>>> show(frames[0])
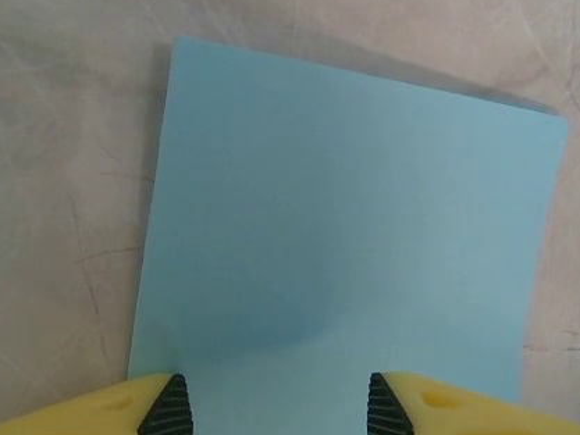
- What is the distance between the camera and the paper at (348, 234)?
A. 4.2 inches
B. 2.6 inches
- A
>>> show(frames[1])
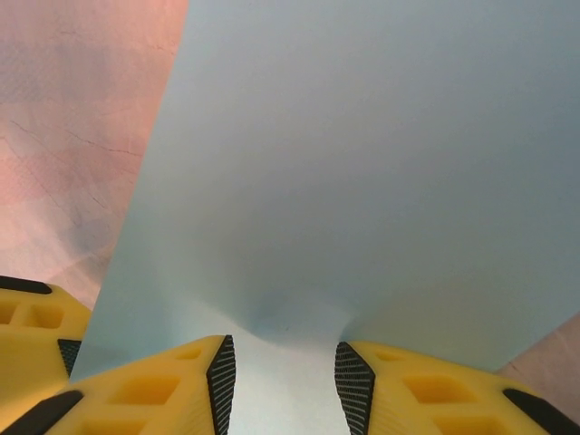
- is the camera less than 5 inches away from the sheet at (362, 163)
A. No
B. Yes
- B
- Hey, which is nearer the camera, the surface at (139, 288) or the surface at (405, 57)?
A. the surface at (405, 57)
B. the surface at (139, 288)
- A
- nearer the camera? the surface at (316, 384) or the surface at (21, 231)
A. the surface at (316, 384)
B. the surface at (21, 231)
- A
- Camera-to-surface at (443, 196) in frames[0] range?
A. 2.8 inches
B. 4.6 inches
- B
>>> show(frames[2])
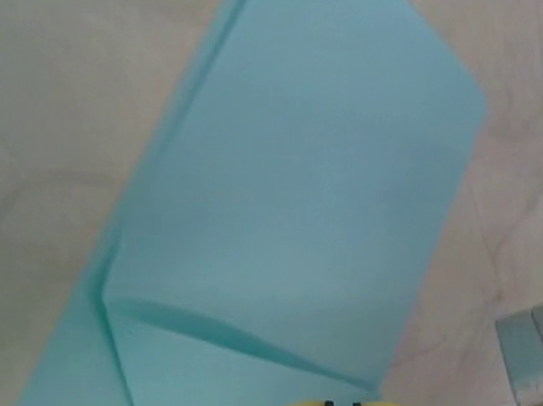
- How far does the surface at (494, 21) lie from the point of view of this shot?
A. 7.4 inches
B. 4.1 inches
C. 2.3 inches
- A
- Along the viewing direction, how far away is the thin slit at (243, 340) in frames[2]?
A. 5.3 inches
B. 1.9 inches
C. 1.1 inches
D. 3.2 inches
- A
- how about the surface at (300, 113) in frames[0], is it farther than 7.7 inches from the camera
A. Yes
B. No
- B
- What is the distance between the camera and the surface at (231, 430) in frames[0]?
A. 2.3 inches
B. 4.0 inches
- B
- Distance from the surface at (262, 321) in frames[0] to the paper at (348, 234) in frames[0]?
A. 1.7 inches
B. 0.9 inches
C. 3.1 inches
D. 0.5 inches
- B
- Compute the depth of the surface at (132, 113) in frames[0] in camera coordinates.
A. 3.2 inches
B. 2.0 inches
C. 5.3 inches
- A
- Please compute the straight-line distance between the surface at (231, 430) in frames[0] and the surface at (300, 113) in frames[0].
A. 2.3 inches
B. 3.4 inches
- A
